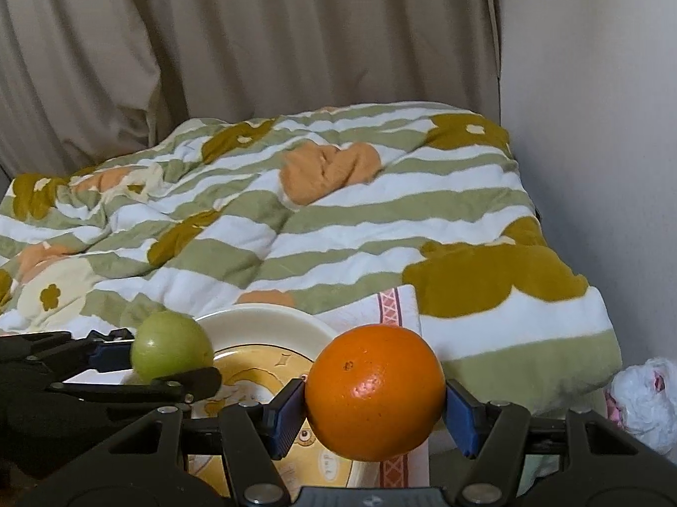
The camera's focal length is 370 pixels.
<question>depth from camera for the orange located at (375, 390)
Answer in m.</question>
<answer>roughly 0.114 meters</answer>
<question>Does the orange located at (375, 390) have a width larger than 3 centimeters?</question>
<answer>yes</answer>
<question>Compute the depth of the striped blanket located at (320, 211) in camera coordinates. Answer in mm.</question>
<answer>roughly 717 millimeters</answer>
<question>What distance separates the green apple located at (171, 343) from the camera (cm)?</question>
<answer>roughly 19.9 centimeters</answer>
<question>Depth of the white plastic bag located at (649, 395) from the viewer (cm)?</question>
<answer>roughly 44.5 centimeters</answer>
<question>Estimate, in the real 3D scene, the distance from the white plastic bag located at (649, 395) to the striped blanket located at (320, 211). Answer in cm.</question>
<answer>roughly 68.0 centimeters</answer>
